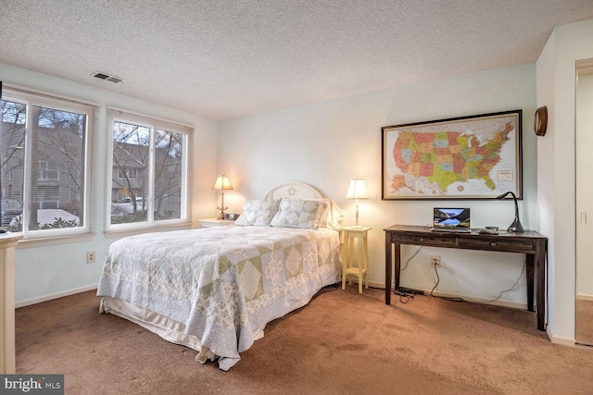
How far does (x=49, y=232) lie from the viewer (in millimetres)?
3156

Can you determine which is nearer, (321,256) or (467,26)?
(467,26)

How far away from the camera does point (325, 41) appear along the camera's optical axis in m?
2.41

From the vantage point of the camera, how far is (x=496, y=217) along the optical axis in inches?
115

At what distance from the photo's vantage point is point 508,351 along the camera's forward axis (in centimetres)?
202

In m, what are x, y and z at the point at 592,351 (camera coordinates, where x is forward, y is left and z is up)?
(2.01, -2.05, -1.07)

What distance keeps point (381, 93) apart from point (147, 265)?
10.3 ft

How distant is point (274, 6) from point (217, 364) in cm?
242

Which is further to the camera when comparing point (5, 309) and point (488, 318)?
point (488, 318)

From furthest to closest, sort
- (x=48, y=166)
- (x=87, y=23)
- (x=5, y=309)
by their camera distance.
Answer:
(x=48, y=166) > (x=87, y=23) > (x=5, y=309)

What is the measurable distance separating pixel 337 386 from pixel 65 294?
3192 mm

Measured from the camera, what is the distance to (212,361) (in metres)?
1.91

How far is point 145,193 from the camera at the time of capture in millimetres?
4039

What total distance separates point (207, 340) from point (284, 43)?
235 cm

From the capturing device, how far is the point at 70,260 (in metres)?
3.28

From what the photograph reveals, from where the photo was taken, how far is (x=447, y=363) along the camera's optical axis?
1875mm

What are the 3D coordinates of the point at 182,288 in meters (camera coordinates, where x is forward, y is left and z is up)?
(2.07, 0.81, -0.65)

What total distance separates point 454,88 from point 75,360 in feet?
13.4

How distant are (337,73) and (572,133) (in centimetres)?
202

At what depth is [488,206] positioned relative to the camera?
2.95 meters

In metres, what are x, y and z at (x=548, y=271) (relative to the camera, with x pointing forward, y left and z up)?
(2.30, -2.01, -0.59)

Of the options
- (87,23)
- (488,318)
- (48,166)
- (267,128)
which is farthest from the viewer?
(267,128)

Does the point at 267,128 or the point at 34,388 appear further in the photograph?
the point at 267,128
